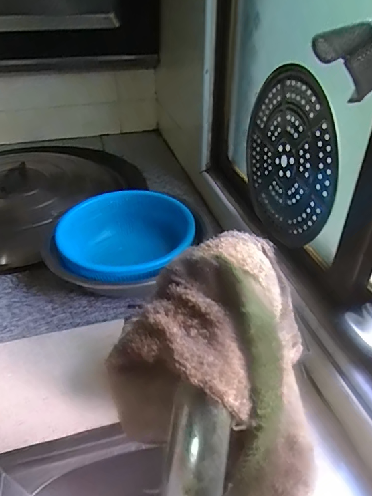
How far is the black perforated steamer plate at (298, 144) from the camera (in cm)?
60.9
